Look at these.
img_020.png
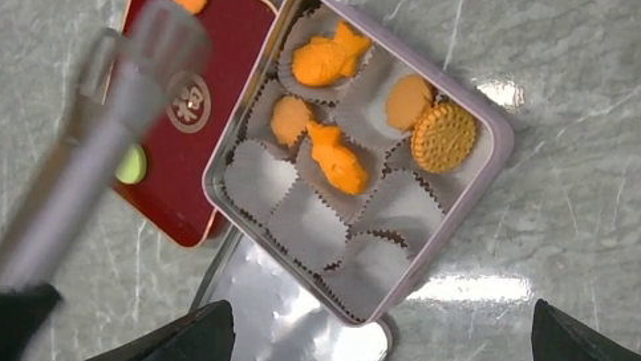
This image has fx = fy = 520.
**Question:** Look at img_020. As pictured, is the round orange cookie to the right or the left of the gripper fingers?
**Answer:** right

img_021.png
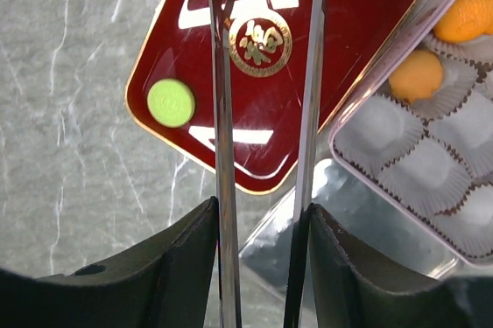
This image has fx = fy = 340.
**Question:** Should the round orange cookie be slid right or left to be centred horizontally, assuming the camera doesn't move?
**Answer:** left

